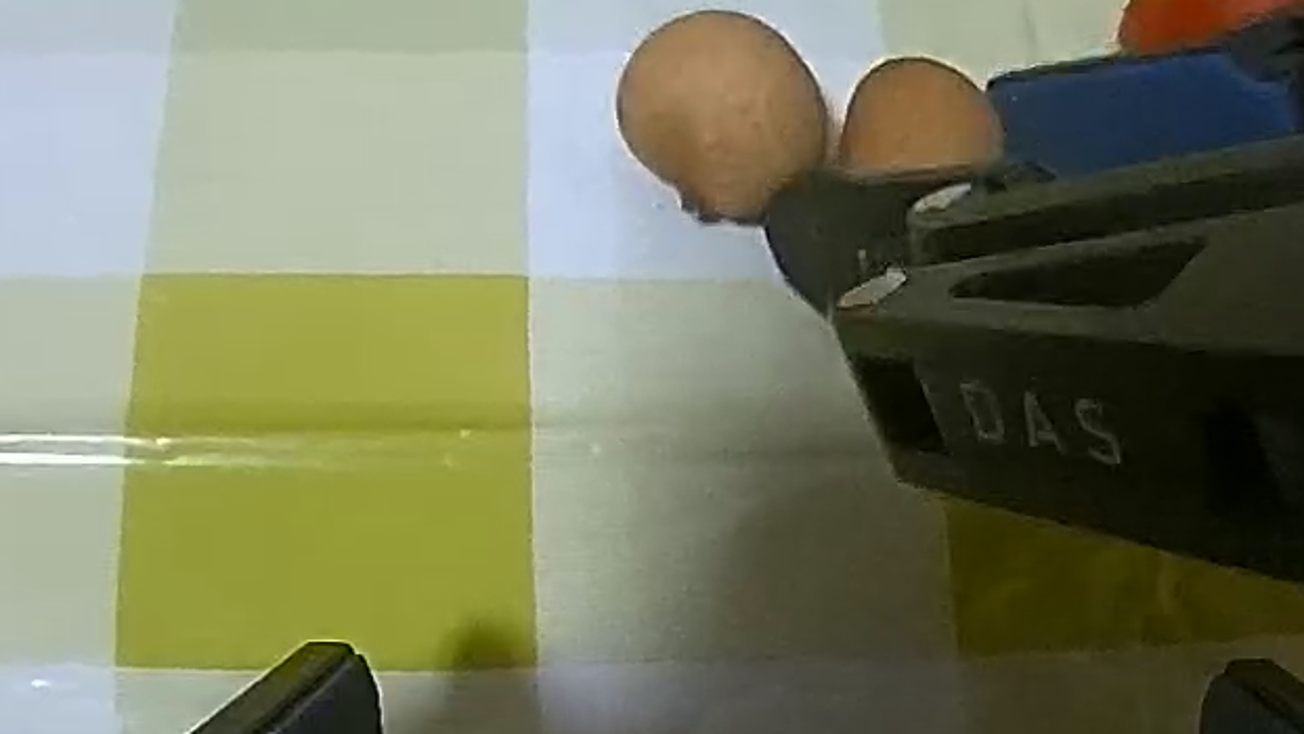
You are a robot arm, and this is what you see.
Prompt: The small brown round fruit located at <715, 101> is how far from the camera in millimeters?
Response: 201 mm

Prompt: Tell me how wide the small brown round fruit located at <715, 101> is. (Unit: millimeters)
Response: 27 mm

